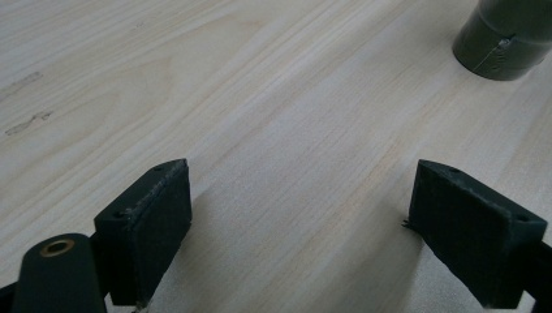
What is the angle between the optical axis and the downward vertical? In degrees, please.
28 degrees

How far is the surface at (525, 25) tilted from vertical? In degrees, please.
1 degree

